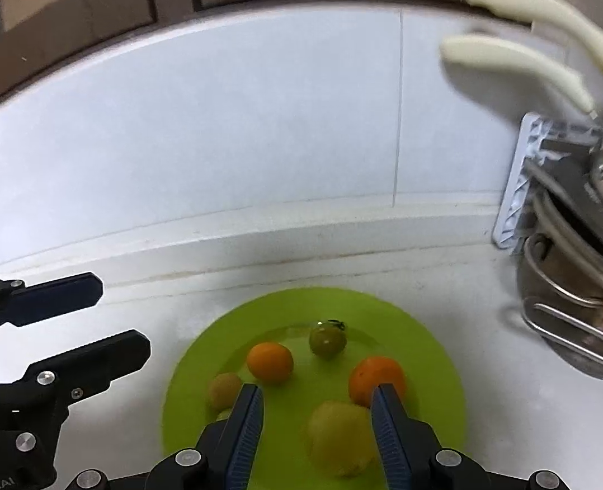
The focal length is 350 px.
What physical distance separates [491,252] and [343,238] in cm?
17.7

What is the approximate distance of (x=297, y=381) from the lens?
0.25m

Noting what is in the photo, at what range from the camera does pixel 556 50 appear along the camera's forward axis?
0.24 metres

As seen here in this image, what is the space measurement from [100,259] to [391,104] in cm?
34.3

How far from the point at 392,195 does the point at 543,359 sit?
22.1 cm

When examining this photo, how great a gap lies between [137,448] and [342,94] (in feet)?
1.11

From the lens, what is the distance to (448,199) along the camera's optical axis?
350 mm

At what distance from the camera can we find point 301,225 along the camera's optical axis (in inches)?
13.60

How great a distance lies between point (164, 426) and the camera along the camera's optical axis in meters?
0.21

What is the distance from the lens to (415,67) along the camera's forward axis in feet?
0.86

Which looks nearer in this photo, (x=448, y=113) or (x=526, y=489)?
(x=526, y=489)

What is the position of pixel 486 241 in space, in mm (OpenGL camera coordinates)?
(219, 11, -368)

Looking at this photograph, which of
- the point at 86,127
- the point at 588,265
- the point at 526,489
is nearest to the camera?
the point at 526,489

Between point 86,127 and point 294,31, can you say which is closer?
point 294,31

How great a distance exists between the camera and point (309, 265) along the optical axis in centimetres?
36.3

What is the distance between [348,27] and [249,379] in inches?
11.71

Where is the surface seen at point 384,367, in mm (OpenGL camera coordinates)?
(55, -80, -212)

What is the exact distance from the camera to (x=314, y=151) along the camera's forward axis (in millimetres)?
312

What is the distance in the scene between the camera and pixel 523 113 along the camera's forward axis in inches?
11.17

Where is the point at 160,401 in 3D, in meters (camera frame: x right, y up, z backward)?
(-0.121, -0.127, -0.249)

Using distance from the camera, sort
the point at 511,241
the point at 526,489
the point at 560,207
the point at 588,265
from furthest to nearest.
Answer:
1. the point at 511,241
2. the point at 560,207
3. the point at 588,265
4. the point at 526,489

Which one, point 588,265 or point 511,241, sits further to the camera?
point 511,241

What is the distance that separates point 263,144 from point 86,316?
0.891 feet
